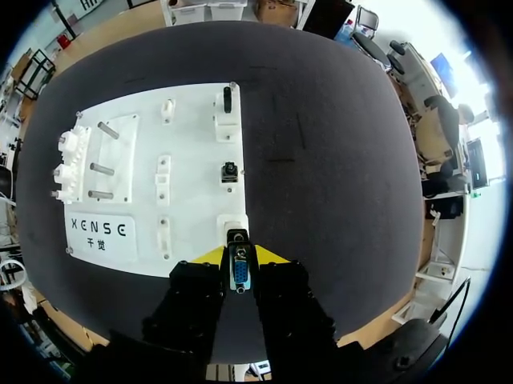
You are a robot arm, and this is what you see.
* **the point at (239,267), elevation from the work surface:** 0.096 metres
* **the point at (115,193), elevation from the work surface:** 0.015 metres
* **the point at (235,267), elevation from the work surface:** 0.094 metres
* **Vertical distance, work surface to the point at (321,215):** 0.000 metres
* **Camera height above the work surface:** 0.199 metres
